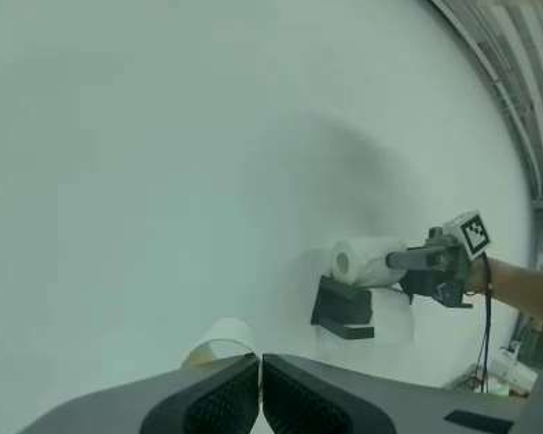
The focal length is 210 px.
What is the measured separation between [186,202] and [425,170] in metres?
0.634

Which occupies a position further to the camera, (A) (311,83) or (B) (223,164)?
(A) (311,83)

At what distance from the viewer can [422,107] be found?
1.877 feet

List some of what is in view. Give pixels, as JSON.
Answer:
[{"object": "tube", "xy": [212, 348]}]

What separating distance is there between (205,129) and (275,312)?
330 millimetres

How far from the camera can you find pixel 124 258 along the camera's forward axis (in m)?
0.258

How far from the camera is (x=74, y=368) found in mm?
199

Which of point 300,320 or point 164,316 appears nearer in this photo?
point 164,316

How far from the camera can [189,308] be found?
287mm

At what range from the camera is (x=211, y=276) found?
305mm

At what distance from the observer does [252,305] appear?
0.326m

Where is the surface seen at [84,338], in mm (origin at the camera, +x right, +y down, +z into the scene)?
(-297, 178, 217)

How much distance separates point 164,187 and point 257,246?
0.172 meters

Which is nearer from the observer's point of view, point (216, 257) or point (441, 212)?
point (216, 257)

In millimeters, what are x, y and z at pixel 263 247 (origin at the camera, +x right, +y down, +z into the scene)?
(-13, 51, 340)

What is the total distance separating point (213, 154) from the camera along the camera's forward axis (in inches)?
12.62

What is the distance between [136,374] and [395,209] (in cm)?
64.0

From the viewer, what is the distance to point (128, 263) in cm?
26.0
